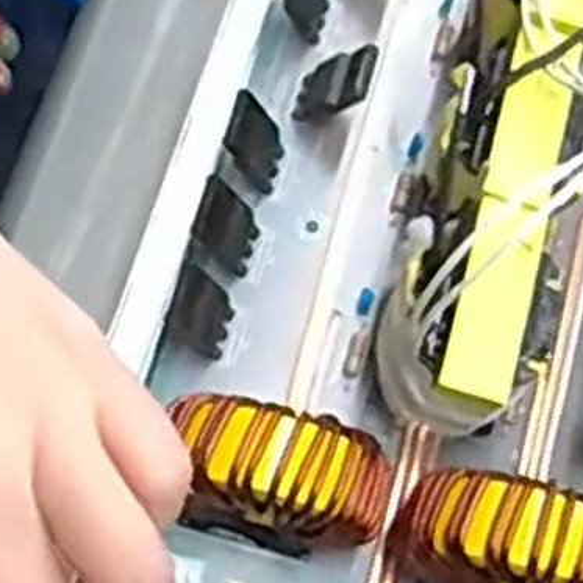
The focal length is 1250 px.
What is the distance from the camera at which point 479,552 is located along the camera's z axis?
0.26m

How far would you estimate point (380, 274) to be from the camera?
320mm

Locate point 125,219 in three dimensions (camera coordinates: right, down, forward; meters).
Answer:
(-0.041, -0.018, 0.311)

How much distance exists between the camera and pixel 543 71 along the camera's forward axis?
280 mm

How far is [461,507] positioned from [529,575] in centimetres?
2.0

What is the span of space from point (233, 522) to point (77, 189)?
9.0 cm

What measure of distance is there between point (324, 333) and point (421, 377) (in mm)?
47

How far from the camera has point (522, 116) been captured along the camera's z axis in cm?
28.4

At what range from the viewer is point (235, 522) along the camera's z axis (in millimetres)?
296

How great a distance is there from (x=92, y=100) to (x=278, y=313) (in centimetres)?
7.2

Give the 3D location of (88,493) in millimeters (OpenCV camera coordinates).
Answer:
(-37, 37, 232)

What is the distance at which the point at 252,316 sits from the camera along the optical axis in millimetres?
319

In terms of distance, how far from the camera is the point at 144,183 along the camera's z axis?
0.31 metres

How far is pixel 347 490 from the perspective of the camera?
26.2 cm

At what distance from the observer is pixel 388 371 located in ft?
0.96

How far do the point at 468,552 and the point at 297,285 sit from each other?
0.09 metres

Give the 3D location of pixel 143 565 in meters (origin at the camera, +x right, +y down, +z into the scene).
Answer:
(-0.027, 0.050, 0.231)
